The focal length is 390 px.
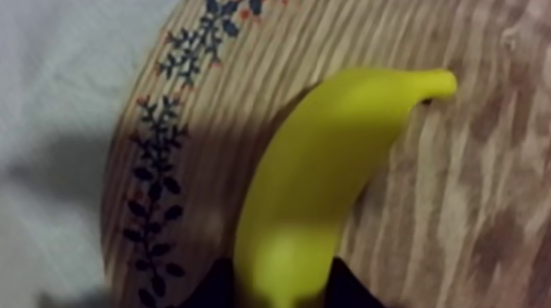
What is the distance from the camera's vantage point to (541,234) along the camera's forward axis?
0.160 m

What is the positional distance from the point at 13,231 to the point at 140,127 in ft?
0.302

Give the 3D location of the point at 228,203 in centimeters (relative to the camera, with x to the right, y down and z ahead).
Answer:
(-1.9, 2.0, 15.5)

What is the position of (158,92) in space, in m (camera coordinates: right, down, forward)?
(-0.048, -0.026, 0.154)

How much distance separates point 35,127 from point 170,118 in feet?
0.242

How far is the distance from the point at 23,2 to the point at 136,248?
5.61 inches

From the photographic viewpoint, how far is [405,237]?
0.161 metres

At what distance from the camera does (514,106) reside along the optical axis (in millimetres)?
159

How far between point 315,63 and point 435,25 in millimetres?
60

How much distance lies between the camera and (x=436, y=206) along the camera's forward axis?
0.528 ft

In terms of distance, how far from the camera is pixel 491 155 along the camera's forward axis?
6.30 inches

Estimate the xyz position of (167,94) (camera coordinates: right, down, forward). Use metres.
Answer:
(-0.044, -0.025, 0.154)

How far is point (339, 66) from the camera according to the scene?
0.157 meters

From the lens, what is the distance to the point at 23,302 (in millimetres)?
163

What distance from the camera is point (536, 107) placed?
0.159 metres

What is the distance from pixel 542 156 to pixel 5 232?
27.4cm

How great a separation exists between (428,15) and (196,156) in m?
0.119

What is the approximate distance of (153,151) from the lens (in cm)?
15.6
